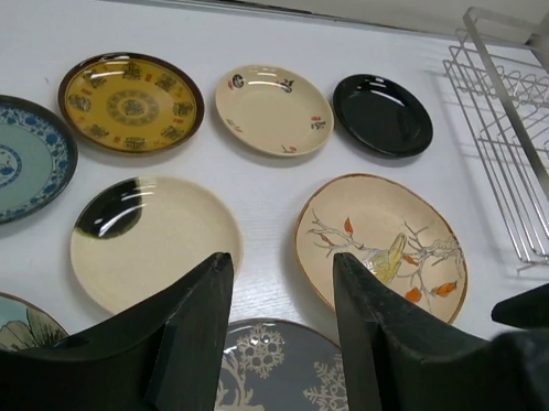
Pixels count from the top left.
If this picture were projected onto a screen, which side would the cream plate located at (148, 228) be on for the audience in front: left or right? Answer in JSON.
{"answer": "left"}

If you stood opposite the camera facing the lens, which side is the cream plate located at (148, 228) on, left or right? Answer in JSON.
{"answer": "right"}

